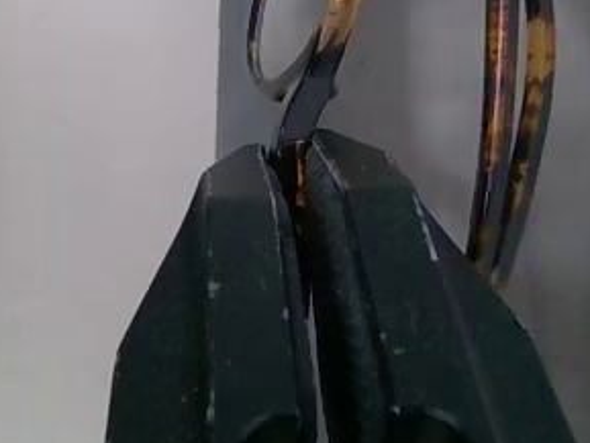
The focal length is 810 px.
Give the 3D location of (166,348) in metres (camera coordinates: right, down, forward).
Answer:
(-0.011, 0.010, 0.067)

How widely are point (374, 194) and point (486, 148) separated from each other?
0.116 feet

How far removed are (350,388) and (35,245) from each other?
0.100 m

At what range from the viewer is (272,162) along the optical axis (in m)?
0.093

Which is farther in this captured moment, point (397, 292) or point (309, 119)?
point (309, 119)

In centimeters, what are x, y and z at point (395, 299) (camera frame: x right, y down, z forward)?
(0.8, 0.6, 6.8)

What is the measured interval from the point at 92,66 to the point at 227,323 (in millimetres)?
110

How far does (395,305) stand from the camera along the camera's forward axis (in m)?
0.067

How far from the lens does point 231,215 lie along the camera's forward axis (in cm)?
7.6

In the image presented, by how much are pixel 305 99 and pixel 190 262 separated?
0.028 m

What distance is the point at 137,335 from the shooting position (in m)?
0.068

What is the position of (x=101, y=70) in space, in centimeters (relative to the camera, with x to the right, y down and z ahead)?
(-4.0, -3.1, 16.2)

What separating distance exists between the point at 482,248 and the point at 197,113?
0.071 metres

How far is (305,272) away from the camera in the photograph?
8.1cm

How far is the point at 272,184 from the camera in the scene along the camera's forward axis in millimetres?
82

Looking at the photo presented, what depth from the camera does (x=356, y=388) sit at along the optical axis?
0.220ft

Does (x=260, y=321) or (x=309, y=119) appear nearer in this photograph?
(x=260, y=321)

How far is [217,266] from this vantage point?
0.071 metres

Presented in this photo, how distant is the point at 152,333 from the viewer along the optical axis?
6.8 centimetres
